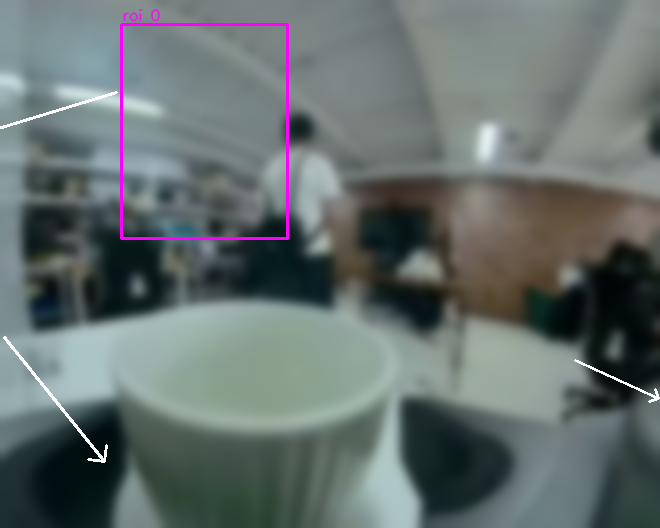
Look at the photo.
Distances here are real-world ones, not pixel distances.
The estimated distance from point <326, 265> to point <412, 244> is 314 centimetres.
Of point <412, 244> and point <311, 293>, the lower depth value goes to point <311, 293>.
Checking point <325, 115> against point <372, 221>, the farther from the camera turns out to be point <372, 221>.
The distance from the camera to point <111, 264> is 120 centimetres.
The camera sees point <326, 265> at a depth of 127 centimetres.
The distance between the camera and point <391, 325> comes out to 343 centimetres.
